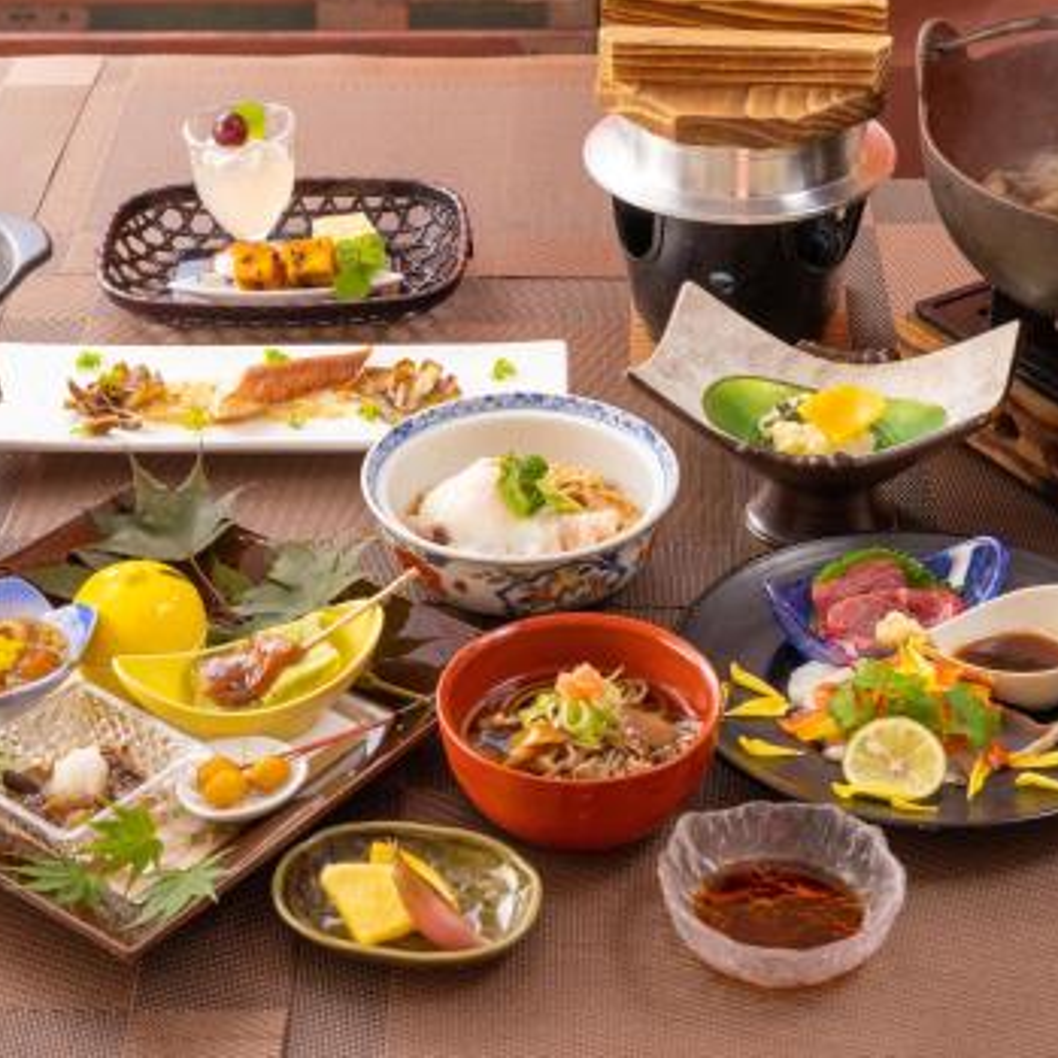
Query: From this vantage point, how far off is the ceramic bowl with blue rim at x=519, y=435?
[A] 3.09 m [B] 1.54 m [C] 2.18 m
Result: B
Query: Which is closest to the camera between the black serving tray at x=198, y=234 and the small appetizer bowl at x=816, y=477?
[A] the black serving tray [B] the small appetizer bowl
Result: B
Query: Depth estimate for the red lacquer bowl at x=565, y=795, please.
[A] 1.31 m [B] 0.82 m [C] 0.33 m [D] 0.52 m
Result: A
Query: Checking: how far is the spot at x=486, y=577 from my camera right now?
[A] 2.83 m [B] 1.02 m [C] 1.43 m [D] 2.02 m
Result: C
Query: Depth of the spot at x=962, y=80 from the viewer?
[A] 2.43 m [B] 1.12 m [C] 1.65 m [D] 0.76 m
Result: C
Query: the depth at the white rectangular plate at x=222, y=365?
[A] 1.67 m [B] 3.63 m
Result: A
